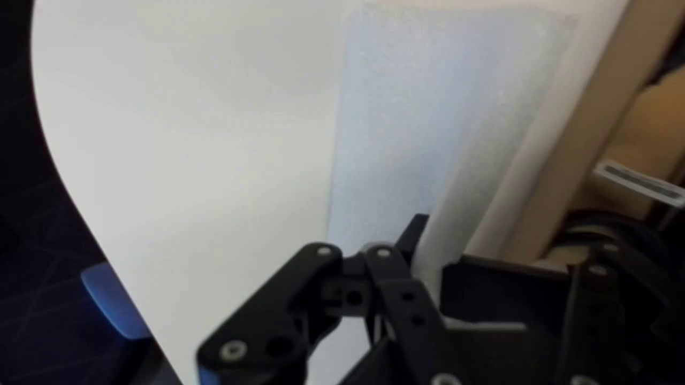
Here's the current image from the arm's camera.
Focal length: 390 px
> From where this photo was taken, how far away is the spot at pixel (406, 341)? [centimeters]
Somewhere near 8.1 cm.
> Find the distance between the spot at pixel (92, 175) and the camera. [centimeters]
22.5 cm, roughly.
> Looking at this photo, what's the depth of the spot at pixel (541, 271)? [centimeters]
Approximately 12.3 cm.
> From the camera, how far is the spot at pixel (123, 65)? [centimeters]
It's about 19.7 cm away.
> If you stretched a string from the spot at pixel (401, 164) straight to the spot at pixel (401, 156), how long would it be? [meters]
About 0.004 m.
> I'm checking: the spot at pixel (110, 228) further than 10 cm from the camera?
Yes
